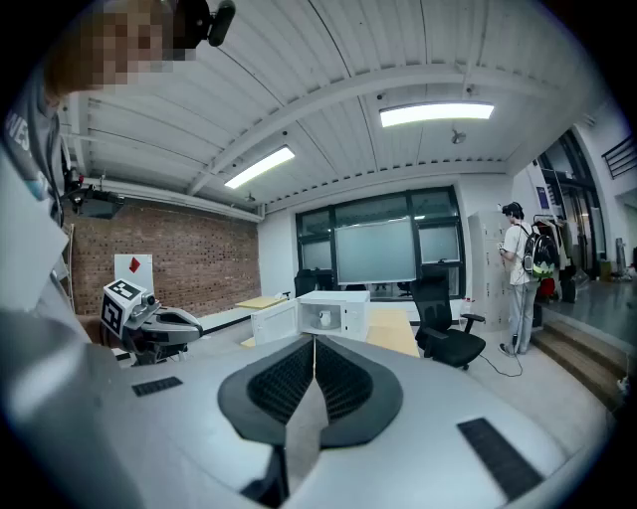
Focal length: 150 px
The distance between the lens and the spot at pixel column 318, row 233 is three hundred sixty-three centimetres.
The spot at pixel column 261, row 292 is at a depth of four hundred six centimetres.
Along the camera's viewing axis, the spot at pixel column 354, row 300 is eighty-three centimetres out.
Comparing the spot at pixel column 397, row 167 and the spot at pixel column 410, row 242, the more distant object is the spot at pixel column 410, row 242.
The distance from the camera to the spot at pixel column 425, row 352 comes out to one hundred five centimetres.
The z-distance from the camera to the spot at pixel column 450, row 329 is one hundred twenty-six centimetres.
